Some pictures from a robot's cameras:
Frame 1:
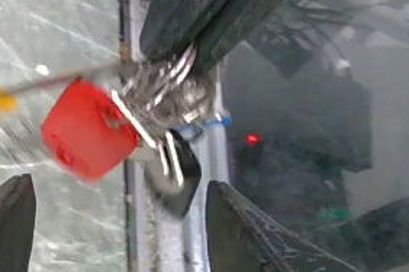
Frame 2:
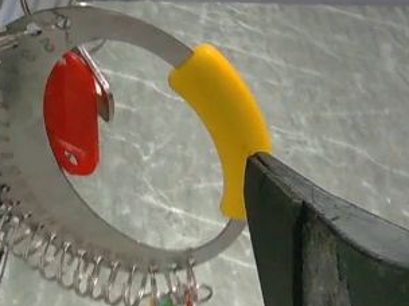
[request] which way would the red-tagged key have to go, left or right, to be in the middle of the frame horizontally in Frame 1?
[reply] right
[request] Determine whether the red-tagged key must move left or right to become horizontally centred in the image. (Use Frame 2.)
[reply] right
